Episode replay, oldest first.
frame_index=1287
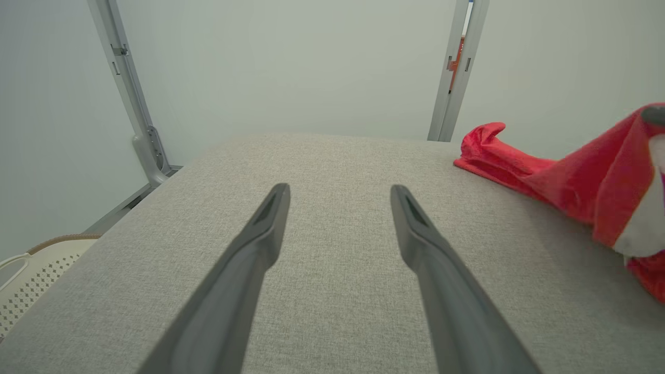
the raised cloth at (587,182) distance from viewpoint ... 26.4cm
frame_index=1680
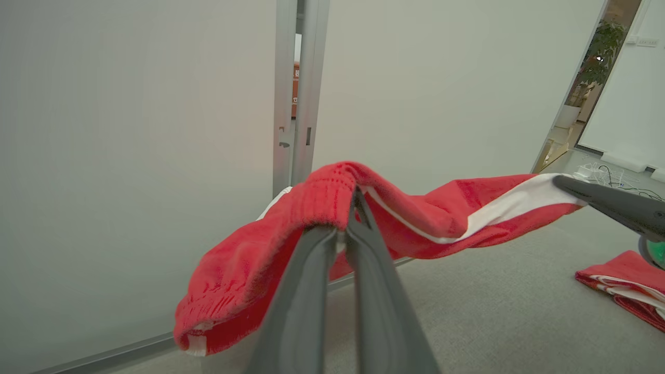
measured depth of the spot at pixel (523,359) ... 25.7cm
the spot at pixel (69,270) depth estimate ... 37.6cm
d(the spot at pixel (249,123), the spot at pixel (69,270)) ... 36.9cm
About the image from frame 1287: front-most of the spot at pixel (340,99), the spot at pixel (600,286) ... the spot at pixel (600,286)
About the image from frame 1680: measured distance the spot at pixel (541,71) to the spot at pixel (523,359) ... 74.0cm
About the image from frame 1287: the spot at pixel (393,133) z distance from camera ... 81.5cm
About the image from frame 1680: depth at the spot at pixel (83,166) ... 33.1cm
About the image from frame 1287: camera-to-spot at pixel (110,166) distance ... 73.7cm
